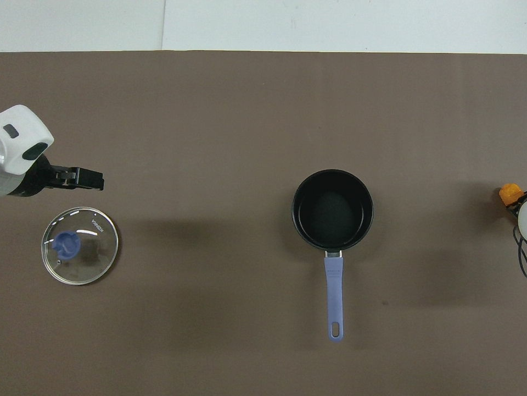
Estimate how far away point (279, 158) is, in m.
0.893
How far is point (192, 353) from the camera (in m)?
0.828
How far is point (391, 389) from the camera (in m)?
0.823
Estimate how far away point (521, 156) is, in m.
0.896
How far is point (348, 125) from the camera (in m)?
0.904
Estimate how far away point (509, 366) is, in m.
0.832
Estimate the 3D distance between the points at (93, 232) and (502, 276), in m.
0.937
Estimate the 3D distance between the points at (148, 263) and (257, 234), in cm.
25.3
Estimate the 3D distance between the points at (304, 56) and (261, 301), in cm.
59.7
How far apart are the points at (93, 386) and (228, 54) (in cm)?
80.9
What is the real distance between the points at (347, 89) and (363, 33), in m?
0.152
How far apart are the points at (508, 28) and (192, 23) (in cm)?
79.3
